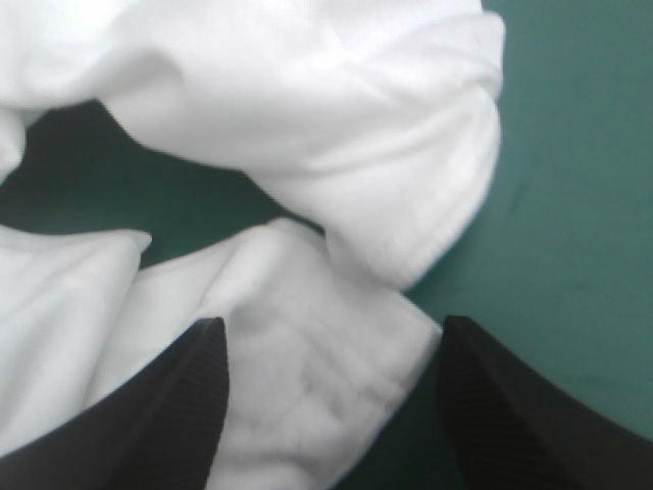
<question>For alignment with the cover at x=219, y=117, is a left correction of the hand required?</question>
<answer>yes</answer>
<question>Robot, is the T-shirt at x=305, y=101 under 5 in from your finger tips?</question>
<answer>yes</answer>
